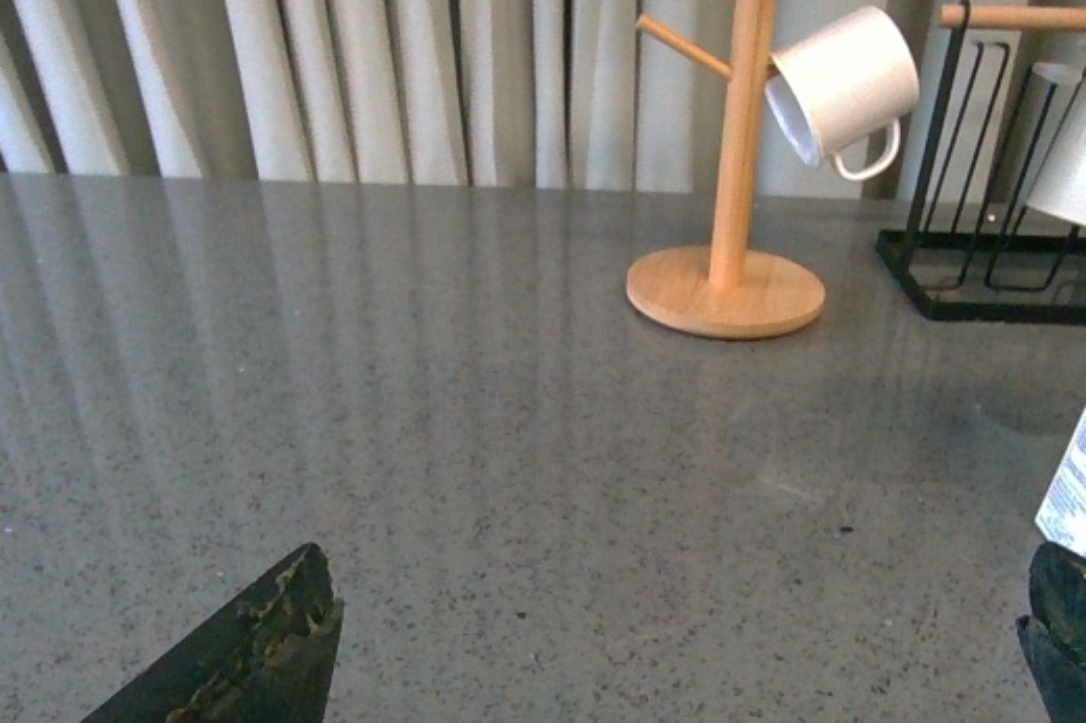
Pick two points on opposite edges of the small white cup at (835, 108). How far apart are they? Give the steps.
True size ≈ 8.3 cm
Endpoints: (786, 135), (913, 67)
Apparent size = √((913 − 786)² + (135 − 67)²) = 144 px
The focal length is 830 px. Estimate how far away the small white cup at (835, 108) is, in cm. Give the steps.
Distance = focal length × true size ÷ apparent size = 830 × 8.3 ÷ 144 = 47.8 cm
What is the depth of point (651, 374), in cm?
45.7
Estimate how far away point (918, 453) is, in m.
0.396
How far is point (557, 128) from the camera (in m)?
0.721
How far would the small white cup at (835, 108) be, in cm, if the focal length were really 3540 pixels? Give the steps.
Distance = focal length × true size ÷ apparent size = 3540 × 8.3 ÷ 144 = 204.0 cm
